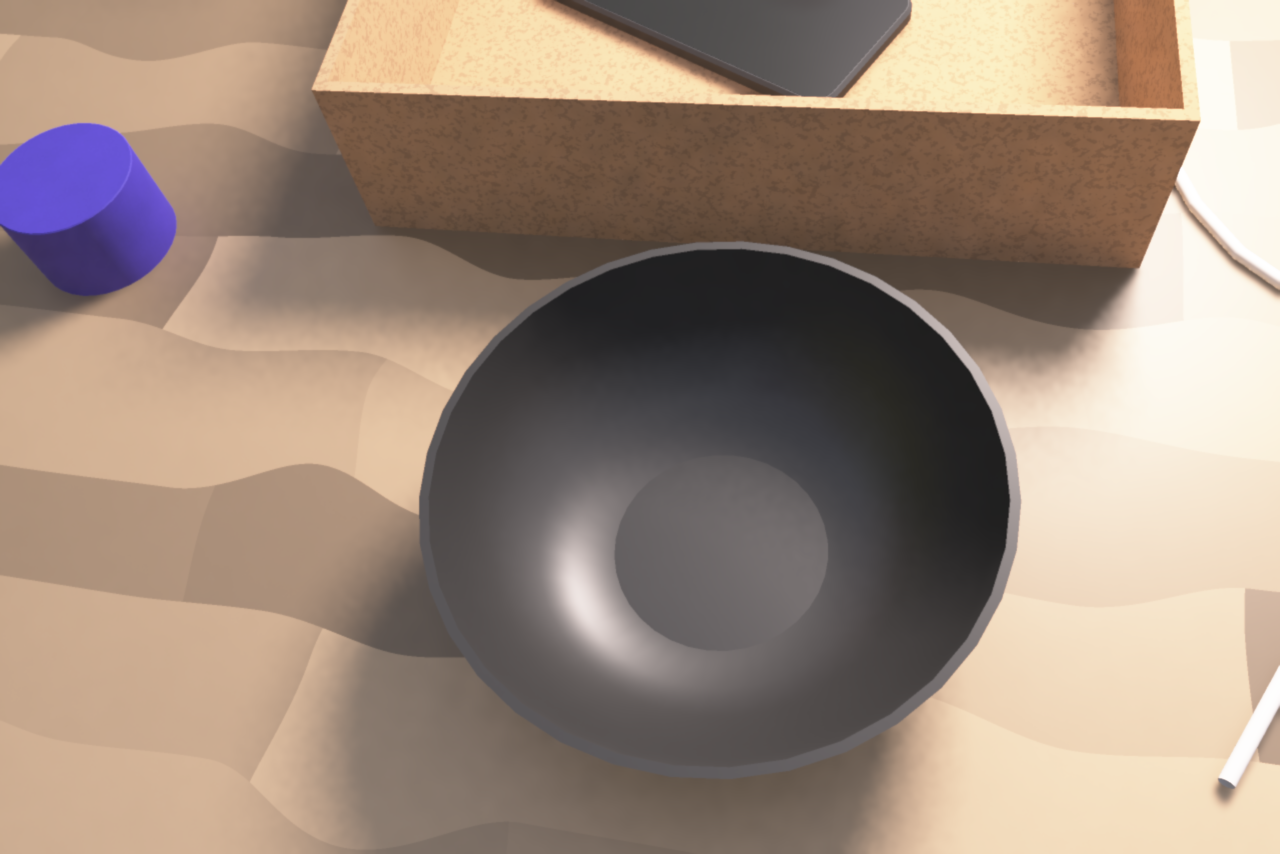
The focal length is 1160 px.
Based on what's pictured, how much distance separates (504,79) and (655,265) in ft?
0.56

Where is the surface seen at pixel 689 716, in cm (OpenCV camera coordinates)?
(1.5, 8.7, 35.0)

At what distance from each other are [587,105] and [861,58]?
0.471 feet

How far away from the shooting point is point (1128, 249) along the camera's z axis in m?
0.42

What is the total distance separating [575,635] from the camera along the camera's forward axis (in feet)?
1.21

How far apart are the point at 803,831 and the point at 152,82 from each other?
441 millimetres

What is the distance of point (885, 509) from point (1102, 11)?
0.854 feet

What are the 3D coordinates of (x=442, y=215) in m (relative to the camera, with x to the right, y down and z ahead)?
(-0.080, -0.085, 0.469)

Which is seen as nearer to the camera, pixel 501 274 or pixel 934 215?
pixel 934 215

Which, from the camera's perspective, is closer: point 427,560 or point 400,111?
point 427,560

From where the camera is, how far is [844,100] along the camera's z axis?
387mm

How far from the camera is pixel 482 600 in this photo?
1.167 ft

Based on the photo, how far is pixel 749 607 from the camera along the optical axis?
1.233ft

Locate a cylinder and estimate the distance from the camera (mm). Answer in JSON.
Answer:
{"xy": [85, 209], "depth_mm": 450}

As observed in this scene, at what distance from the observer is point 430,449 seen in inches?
14.11

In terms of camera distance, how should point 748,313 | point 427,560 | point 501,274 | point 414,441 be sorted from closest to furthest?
point 427,560, point 748,313, point 414,441, point 501,274

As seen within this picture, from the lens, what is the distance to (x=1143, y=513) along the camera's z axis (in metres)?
0.38

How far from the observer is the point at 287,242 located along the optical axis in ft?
1.58
